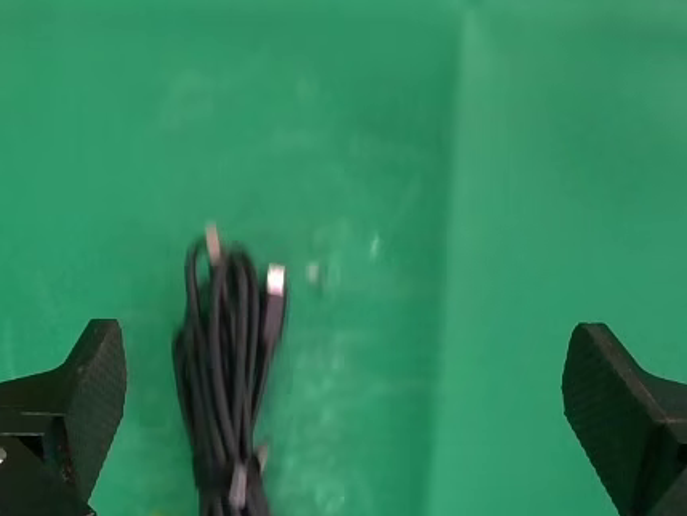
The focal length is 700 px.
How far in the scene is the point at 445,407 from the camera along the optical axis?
0.930 feet

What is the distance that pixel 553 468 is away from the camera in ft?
0.927

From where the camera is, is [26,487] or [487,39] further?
[487,39]

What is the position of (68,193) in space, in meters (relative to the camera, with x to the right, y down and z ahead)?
(-0.115, -0.027, 0.287)

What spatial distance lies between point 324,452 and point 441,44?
0.173m

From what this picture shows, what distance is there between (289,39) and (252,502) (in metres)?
0.189

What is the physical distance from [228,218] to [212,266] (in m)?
0.021

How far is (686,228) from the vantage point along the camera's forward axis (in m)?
0.287

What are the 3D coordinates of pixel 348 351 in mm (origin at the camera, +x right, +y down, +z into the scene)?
(2, 39, 284)

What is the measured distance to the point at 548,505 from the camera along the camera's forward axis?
0.925 feet

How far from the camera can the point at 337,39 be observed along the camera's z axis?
0.290m

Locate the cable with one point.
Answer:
(233, 419)

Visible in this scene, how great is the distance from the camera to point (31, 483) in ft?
0.307

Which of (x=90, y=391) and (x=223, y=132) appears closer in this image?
(x=90, y=391)

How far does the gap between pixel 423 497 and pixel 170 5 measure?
228 mm

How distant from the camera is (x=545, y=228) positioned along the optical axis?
286mm

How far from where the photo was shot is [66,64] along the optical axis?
0.949 feet

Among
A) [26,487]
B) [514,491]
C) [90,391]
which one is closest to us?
[26,487]
